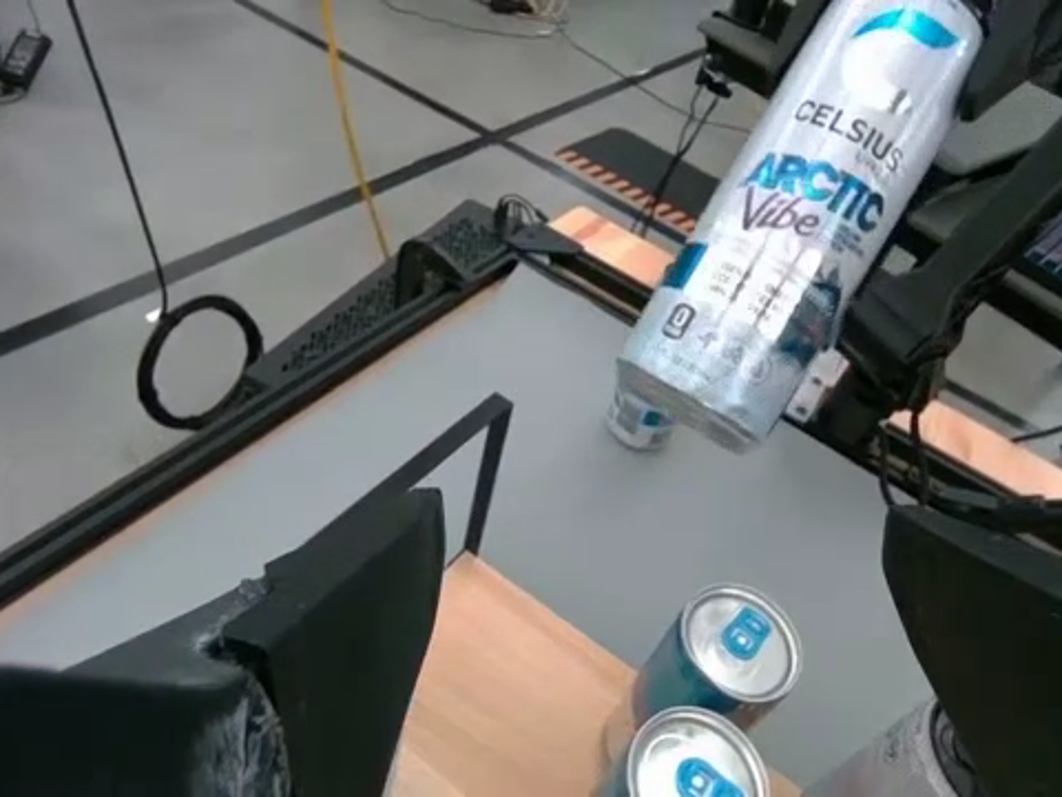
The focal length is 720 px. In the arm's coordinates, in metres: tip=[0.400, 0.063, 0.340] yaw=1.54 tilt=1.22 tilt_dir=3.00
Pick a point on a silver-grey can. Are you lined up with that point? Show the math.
Silver-grey can: at (724, 663)
Where the gripper would land, going straight down: below the image
Offset right in the image ~ 0.090 m
Offset up in the image ~ 0.079 m
Image right, in the arm's axes = (cos(yaw), sin(yaw)) = (cos(1.54), sin(1.54)) = (0.031, 1.000)
Image up, in the arm's axes = (-sin(yaw), cos(yaw)) = (-1.000, 0.031)
Move = offset right * image right + offset up * image up = 0.090 * (0.031, 1.000) + 0.079 * (-1.000, 0.031) = (-0.076, 0.092) m
Goal = tip + move = (0.400, 0.063) + (-0.076, 0.092) = (0.324, 0.155) m
Length of the move = sqrt((-0.076)**2 + 0.092**2) = 0.119 m
Lined up (within 0.02 m)? 0.119 >= 0.02, so no
